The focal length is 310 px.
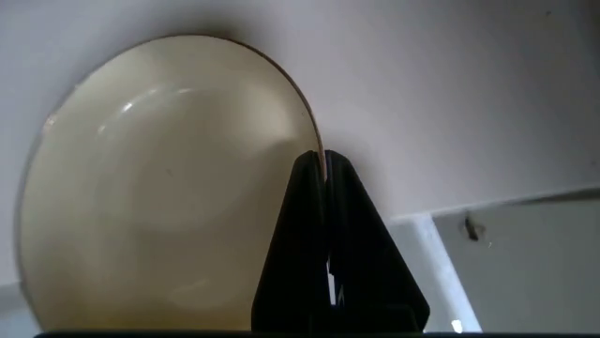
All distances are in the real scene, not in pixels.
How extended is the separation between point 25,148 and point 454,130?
0.23 metres

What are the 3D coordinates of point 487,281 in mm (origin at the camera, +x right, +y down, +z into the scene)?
(184, 111, 296)

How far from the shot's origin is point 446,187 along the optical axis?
144 millimetres

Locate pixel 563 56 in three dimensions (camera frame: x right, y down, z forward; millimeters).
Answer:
(127, -52, 146)

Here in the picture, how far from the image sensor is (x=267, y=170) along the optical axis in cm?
14.1

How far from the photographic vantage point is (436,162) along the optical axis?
14.6 centimetres

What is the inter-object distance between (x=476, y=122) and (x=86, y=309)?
0.20m

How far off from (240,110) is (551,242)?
20.3 cm

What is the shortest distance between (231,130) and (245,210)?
0.124ft

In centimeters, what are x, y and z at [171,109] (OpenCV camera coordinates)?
(-6.1, -2.8, 14.9)

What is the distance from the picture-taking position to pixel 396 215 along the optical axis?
145 mm

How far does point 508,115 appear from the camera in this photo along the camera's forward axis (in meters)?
0.14

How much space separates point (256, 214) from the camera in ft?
0.47

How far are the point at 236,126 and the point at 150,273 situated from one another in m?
0.08

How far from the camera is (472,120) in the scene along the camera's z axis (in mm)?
147

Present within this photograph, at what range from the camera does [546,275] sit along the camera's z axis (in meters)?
0.21

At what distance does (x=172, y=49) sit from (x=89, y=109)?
5.0 cm

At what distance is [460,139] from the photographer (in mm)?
147
